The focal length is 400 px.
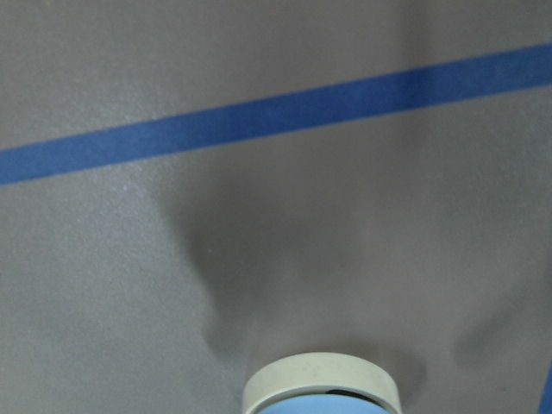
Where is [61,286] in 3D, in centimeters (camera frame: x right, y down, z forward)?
(-8.3, 3.0, 15.5)

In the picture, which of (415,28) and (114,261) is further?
(114,261)

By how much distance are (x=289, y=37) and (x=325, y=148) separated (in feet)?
0.11

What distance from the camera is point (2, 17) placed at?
0.10 m

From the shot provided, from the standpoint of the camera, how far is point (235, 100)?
113mm

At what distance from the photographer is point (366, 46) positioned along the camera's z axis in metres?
0.10

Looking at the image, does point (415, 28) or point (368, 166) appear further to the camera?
point (368, 166)

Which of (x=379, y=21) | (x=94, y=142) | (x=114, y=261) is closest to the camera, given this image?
(x=379, y=21)

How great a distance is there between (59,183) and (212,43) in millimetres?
68

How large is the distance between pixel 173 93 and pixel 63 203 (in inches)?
2.21

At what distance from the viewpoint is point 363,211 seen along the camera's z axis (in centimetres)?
13.4

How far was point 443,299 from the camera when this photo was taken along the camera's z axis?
6.05 inches

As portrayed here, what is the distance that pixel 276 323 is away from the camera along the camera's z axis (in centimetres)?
16.2

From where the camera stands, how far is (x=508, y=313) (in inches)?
6.18

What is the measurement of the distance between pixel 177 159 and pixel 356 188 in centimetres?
5.7

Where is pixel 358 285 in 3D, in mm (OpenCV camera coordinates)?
(31, 29, 150)

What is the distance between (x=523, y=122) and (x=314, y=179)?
0.06m

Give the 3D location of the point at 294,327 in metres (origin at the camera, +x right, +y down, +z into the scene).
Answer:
(0.008, 0.048, 0.163)

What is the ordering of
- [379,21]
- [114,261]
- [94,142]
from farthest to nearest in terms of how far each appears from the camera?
[114,261]
[94,142]
[379,21]

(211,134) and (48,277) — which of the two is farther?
(48,277)

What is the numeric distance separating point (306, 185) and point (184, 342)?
91 mm

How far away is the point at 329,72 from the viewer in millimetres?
109

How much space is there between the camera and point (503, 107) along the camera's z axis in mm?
114
